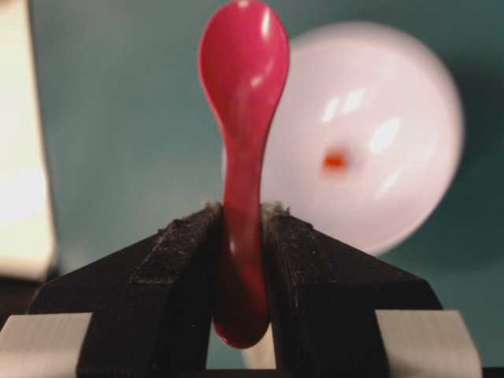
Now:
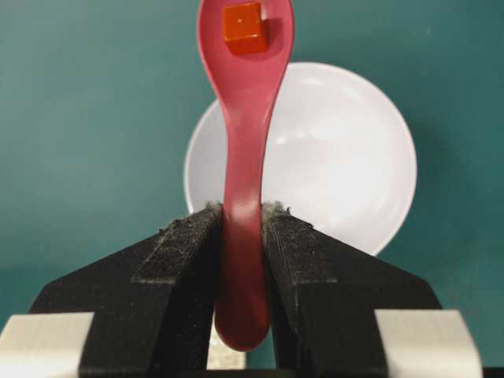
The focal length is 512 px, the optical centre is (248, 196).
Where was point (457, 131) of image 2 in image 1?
out of view
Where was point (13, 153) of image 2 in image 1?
[103, 164]
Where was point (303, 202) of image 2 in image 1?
[364, 160]
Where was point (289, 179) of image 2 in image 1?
[347, 138]
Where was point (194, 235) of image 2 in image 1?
on the gripper
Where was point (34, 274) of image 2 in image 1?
hidden
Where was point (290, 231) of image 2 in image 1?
on the gripper
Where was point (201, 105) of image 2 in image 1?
hidden
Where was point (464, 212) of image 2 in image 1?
out of view
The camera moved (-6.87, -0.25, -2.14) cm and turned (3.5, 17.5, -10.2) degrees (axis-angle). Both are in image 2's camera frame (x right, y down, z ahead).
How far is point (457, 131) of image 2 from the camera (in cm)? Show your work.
Match in image 1: out of view, so can't triangulate
Depth by eye ≈ 39.0 cm
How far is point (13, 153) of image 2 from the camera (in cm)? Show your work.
Match in image 1: (103, 164)
Lens distortion: small
Corrected for the turn = (103, 164) rotated by (-3.5, -17.5, 10.2) degrees = (-80, 149)
Shift in x = -80 − 13 = -93 px
Pixels from centre = -80 − 248 = -328 px
Depth = (focal length × move right − pixels from centre × move ahead) / shift = (512 × (-6.87) − (-328) × (-2.14)) / (-93) = (-3517.44 − 701.92) / (-93) = -4219.36 / (-93) = 45.4 cm
